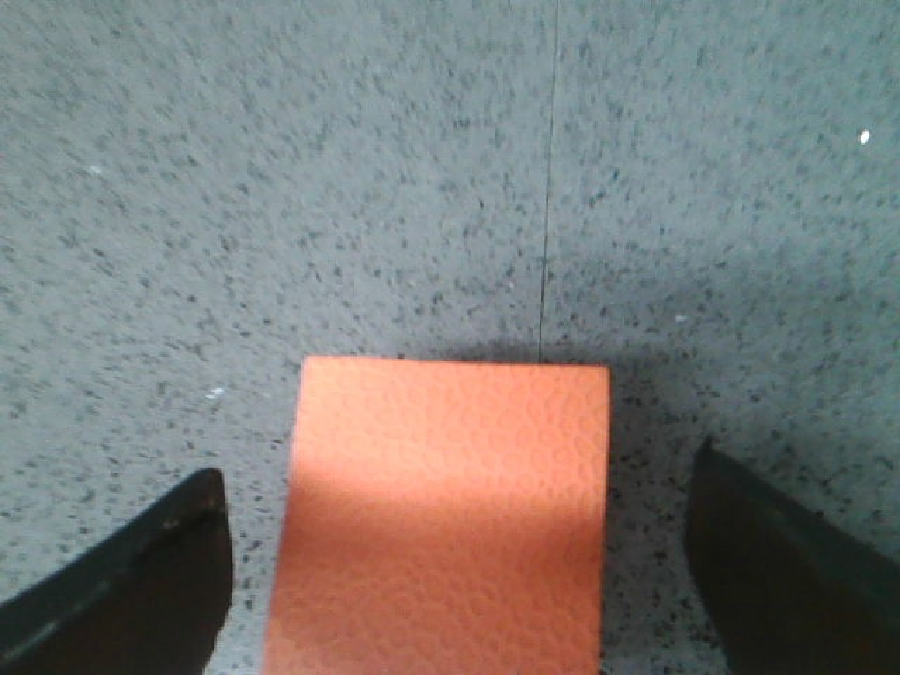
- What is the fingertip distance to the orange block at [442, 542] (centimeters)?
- Close to 1.1 centimeters.
